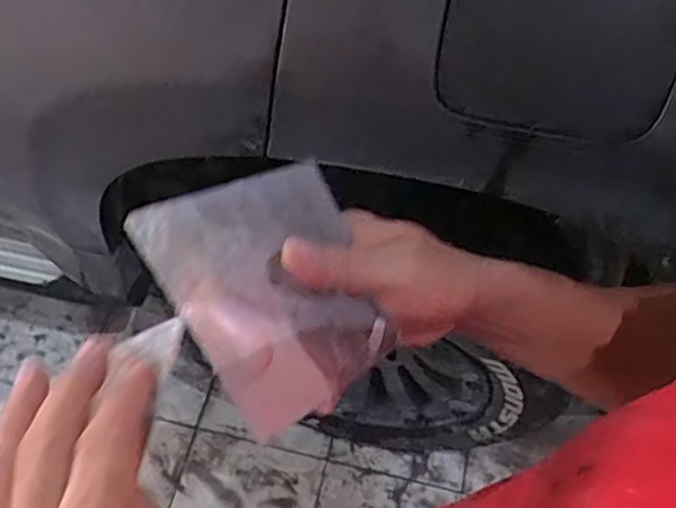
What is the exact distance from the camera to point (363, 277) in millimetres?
360

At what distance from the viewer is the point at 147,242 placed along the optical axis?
1.179 ft

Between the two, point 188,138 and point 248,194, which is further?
point 188,138

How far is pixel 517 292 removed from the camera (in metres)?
0.417

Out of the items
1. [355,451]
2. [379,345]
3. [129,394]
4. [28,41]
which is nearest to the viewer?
[129,394]

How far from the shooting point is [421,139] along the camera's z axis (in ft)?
2.646

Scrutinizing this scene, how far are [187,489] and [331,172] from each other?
0.995 m

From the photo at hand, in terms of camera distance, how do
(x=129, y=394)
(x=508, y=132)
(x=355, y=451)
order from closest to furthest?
(x=129, y=394), (x=508, y=132), (x=355, y=451)

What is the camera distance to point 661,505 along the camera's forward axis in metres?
0.289

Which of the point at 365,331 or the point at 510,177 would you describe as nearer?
the point at 365,331

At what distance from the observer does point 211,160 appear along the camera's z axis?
994 millimetres

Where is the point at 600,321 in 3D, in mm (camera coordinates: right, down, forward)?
(163, 42, 434)

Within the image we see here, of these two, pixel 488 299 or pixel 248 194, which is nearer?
pixel 248 194

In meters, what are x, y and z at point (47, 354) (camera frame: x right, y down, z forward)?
(-0.769, 0.264, 1.845)

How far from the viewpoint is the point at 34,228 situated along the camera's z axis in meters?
1.389

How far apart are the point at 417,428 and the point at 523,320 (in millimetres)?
1112

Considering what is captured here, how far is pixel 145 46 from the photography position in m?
0.852

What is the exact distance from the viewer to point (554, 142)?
2.561 ft

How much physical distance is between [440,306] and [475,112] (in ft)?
1.464

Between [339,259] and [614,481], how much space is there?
16.9 cm

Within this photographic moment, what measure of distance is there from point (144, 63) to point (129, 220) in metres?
0.581

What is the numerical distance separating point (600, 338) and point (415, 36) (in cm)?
51.4

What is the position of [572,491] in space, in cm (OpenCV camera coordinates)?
(11.9, 12.0, 35.3)
